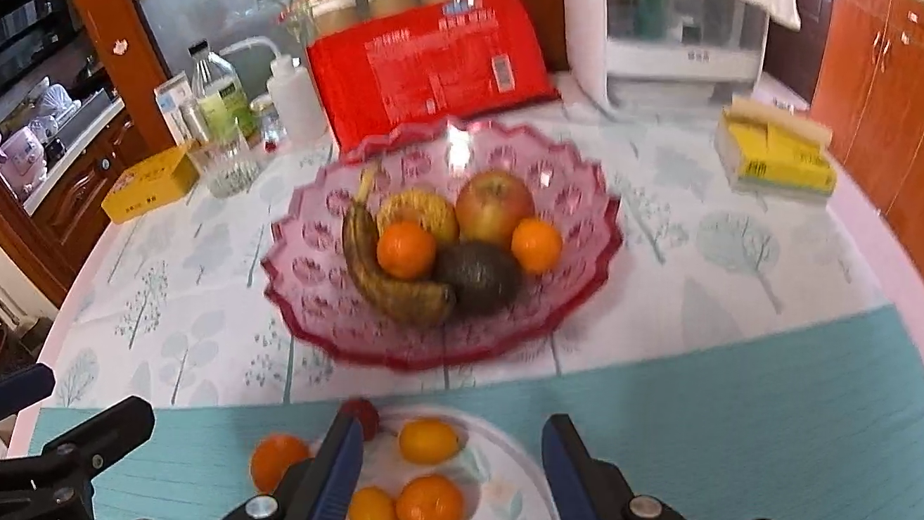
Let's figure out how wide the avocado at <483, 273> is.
60 millimeters
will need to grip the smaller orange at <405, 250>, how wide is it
43 millimeters
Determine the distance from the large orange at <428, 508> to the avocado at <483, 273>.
153 millimeters
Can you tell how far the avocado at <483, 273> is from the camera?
285 millimeters
